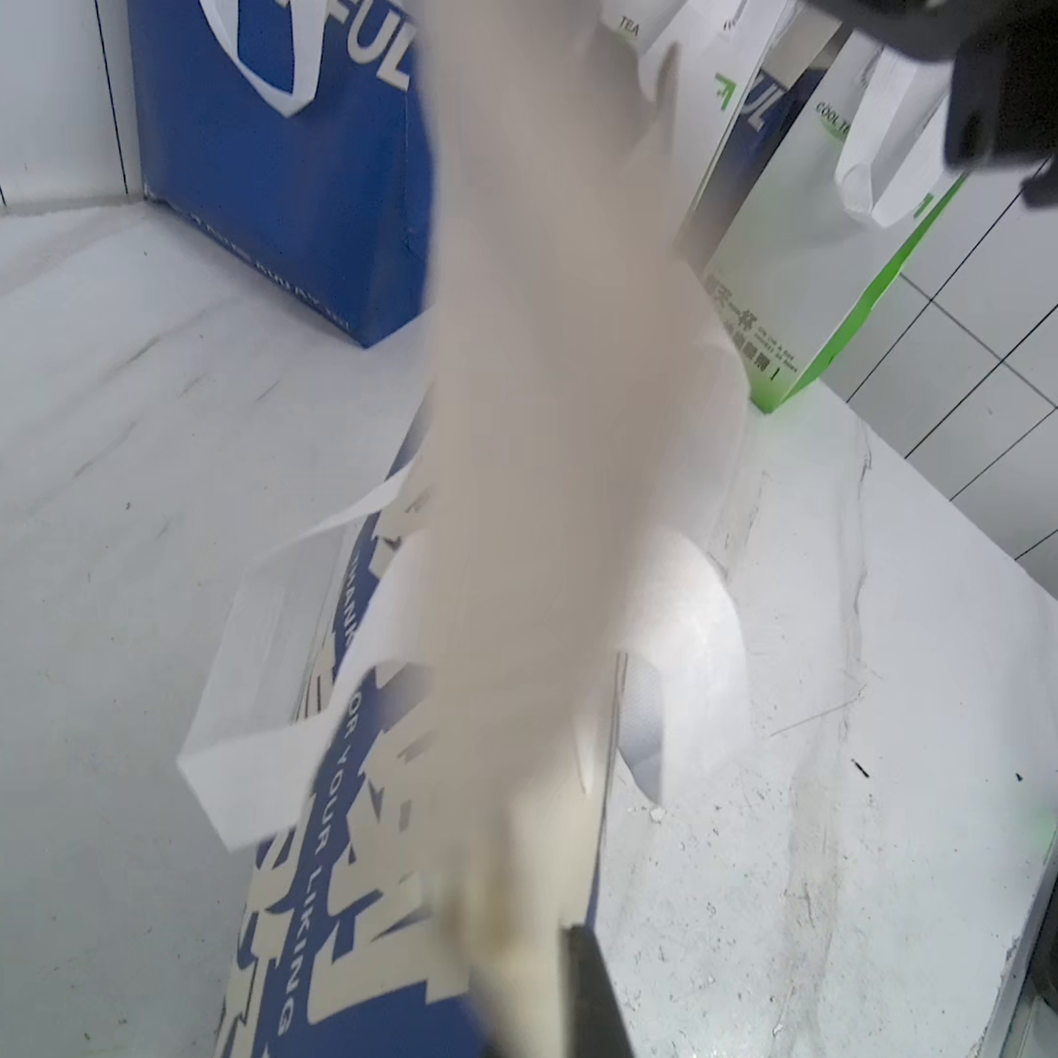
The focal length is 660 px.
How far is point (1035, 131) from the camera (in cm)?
10.3
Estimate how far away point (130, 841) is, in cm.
25.2
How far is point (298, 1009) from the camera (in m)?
0.119
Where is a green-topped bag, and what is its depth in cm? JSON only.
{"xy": [854, 187], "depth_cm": 45.3}
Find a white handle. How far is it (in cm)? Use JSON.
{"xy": [271, 94], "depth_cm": 36.1}
